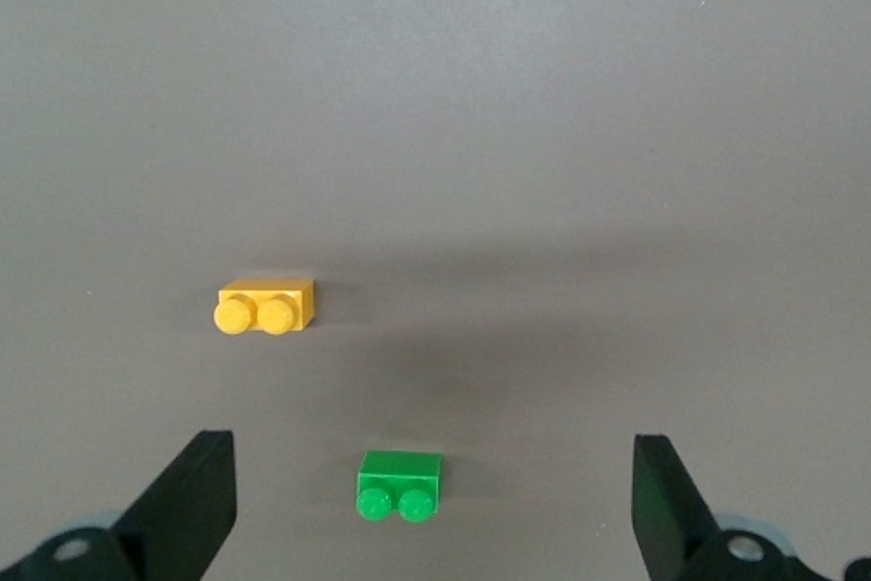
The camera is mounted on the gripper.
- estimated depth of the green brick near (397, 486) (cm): 52
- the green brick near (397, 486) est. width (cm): 6
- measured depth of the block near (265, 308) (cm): 48
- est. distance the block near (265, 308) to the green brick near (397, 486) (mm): 172
